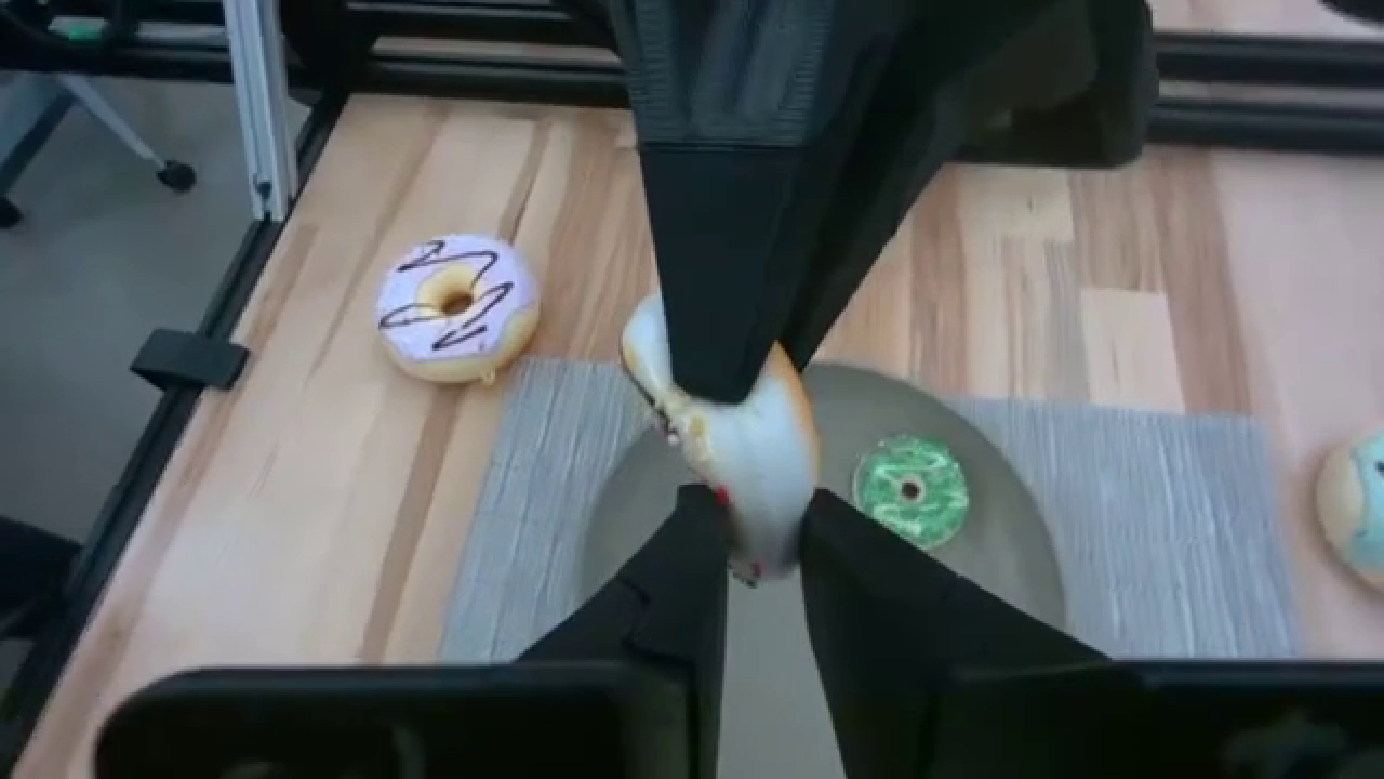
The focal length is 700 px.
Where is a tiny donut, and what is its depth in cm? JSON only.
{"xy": [459, 291], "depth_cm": 35.8}
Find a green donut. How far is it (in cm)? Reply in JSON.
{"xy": [911, 494], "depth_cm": 30.3}
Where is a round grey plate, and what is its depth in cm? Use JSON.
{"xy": [868, 407], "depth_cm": 32.5}
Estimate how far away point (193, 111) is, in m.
1.682
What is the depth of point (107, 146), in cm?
164.8
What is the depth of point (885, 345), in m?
0.359
